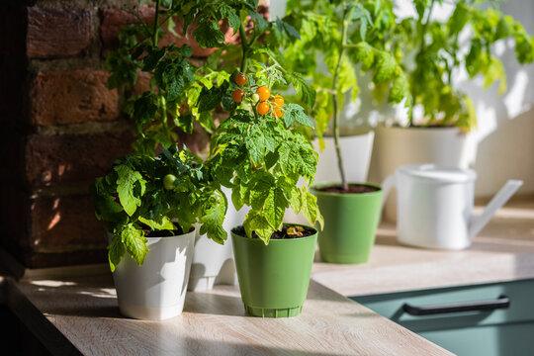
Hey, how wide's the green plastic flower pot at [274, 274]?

0.13 metres

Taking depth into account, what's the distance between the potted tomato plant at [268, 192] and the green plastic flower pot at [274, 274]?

0.16 metres

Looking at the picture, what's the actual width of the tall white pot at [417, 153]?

0.24 metres

